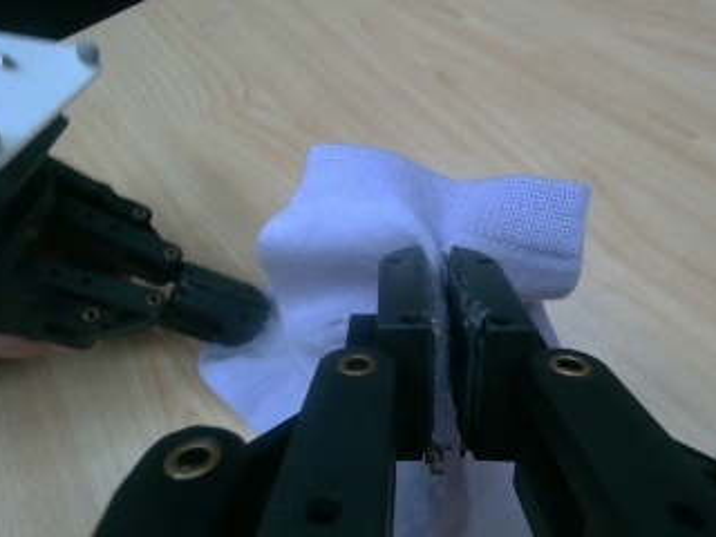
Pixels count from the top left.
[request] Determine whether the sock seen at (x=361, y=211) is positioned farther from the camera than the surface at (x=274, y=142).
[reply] no
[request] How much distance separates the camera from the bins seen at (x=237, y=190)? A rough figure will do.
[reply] The camera can't see the bins from here.
